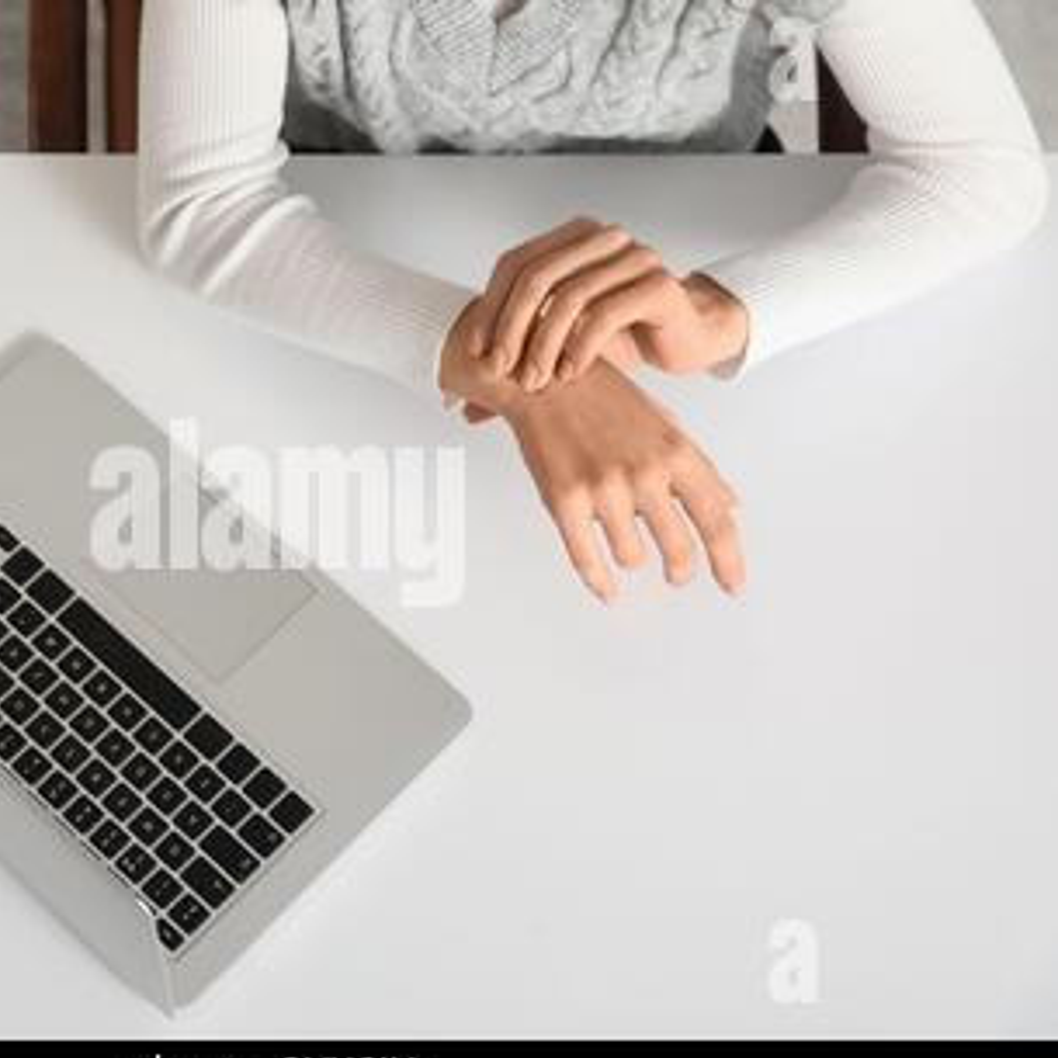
How long is the laptop key at pixel x=130, y=664 in reality? Reply in plain English. Based on the photo, the length of the laptop key at pixel x=130, y=664 is estimated at 0.09 metres.
How far are the laptop key at pixel x=130, y=664 and the laptop keyboard at pixel x=71, y=709 from each other? Reply in plain English. The actual distance between the laptop key at pixel x=130, y=664 and the laptop keyboard at pixel x=71, y=709 is close to 0.04 metres.
distance from camera to the silver laptop at pixel x=98, y=678? Reply in plain English. Seen from the camera, the silver laptop at pixel x=98, y=678 lies at a depth of 1.44 metres.
